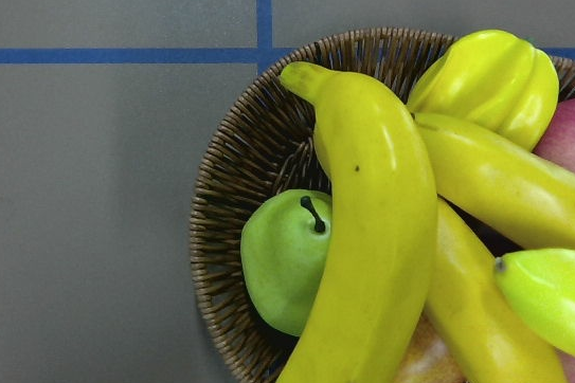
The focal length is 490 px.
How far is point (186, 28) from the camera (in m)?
0.320
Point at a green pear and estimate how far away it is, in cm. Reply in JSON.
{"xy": [285, 235], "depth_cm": 22.1}
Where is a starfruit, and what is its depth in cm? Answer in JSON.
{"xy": [492, 79], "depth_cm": 23.3}
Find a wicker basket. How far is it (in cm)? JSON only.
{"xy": [259, 156], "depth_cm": 28.8}
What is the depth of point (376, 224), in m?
0.187
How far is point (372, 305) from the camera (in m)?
0.184
